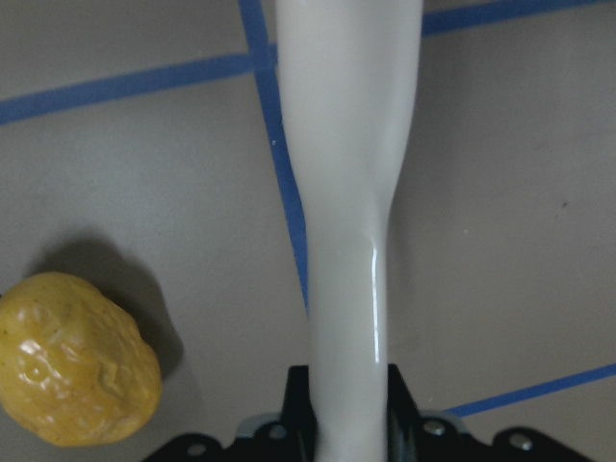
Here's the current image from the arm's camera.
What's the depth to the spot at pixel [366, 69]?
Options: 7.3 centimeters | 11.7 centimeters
11.7 centimeters
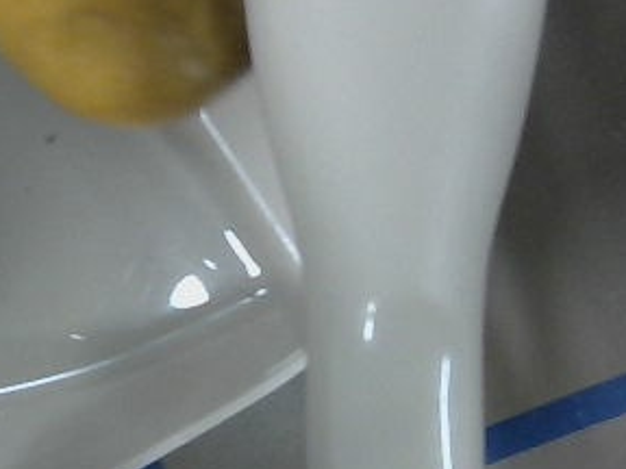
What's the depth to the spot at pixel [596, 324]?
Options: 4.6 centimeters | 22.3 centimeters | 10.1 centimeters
22.3 centimeters
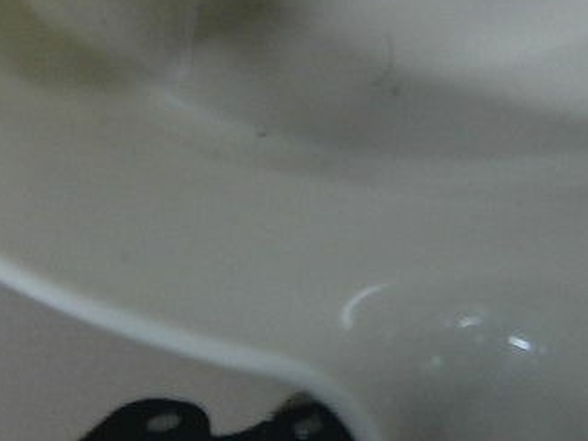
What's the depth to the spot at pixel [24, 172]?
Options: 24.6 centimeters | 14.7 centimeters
14.7 centimeters
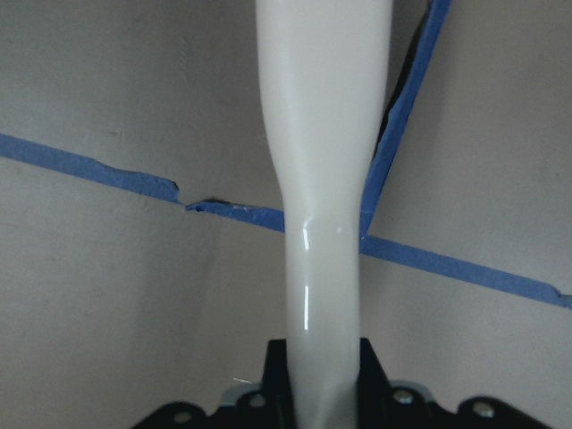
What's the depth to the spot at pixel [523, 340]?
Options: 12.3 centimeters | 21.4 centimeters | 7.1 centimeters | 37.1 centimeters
21.4 centimeters
